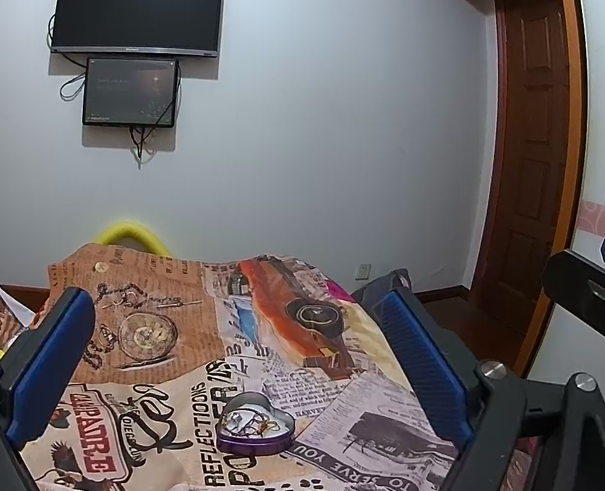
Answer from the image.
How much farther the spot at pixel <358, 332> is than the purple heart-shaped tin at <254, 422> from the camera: 46.7 cm.
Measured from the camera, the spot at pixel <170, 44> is 125.3 cm away.
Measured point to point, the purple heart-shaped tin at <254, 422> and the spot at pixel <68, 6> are 156.9 cm apart.
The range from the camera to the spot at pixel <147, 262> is 92.7 cm.
